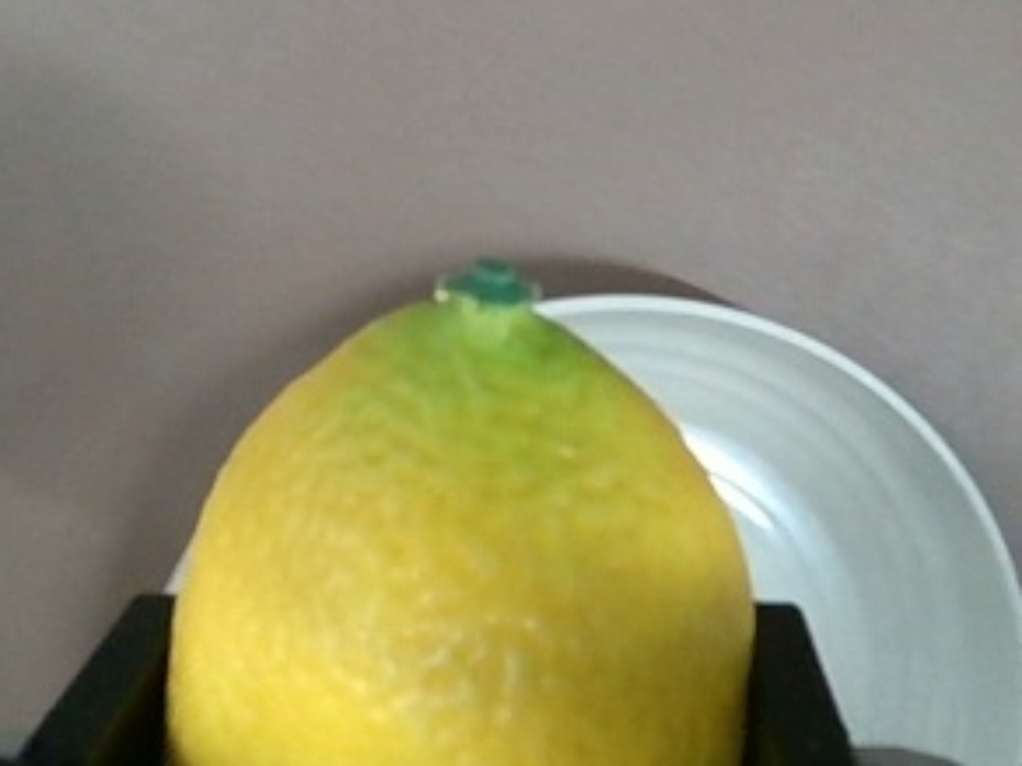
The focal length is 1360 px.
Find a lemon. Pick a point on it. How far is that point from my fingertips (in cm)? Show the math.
Where the fingertips would meet: at (464, 702), depth ≈ 16.4 cm
Lemon: at (456, 683), depth ≈ 12.2 cm
Forward = object depth − fingertip depth = 12.2 − 16.4 = -4.2 cm
Right of the fingertips ≈ 0.2 cm
Down from the fingertips ≈ -1.8 cm
Distance = √(forward² + right² + down²) = √((-4.2)² + 0.2² + (-1.8)²) = 4.6 cm
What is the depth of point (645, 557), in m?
0.13
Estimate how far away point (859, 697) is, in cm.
30.9
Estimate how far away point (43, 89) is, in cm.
28.3
